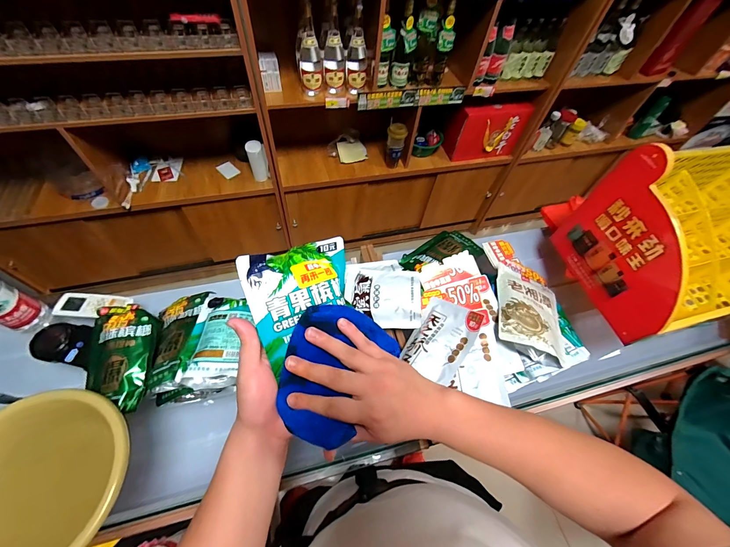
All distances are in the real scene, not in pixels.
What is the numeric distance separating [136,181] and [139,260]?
1.514ft

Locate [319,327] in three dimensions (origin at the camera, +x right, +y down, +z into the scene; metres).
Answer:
(-0.048, 0.058, 0.330)

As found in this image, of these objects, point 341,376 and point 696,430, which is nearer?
point 341,376

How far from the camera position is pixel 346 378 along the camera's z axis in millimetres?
317

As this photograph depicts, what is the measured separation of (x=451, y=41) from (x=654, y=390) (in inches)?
80.40

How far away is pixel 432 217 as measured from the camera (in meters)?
1.81

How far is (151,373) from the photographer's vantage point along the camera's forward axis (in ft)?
1.78

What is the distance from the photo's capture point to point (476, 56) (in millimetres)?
1116

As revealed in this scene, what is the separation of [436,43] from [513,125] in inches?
21.84

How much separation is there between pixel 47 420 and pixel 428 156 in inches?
62.67

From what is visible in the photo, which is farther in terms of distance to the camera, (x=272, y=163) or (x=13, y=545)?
(x=272, y=163)

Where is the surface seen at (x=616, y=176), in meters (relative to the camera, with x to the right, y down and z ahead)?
(0.542, -0.210, 0.662)

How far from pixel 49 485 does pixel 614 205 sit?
116.9 centimetres

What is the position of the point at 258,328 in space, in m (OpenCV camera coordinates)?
(-0.113, 0.058, 0.324)

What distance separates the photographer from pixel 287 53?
3.742ft

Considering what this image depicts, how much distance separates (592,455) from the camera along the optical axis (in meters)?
0.31

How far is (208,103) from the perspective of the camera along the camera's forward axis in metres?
1.01

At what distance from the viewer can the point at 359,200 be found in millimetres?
1591

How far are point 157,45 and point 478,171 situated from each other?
138.5 centimetres

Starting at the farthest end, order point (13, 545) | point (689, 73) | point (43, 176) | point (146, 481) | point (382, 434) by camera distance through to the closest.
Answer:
point (689, 73) → point (43, 176) → point (146, 481) → point (13, 545) → point (382, 434)

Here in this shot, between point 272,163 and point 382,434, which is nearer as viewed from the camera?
point 382,434

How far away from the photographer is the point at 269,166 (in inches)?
49.44

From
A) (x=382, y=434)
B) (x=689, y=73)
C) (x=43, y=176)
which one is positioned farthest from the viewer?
(x=689, y=73)
